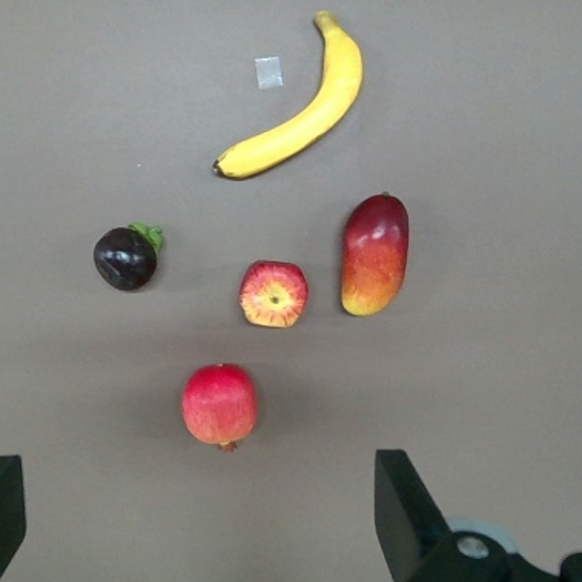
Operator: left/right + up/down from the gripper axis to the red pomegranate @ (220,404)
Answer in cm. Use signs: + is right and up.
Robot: -1.0, -13.1
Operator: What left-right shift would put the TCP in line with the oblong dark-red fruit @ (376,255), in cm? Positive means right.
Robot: 13.8
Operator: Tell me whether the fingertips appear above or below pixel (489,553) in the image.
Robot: above
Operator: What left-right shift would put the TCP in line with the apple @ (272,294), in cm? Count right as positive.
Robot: 3.9
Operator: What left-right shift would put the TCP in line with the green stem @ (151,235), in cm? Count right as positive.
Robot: -8.0
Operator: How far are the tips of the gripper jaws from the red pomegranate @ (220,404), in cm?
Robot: 41.8
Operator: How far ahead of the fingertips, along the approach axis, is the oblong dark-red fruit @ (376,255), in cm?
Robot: 40.1
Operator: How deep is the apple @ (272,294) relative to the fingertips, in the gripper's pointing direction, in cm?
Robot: 40.5
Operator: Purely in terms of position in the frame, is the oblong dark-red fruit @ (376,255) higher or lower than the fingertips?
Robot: higher
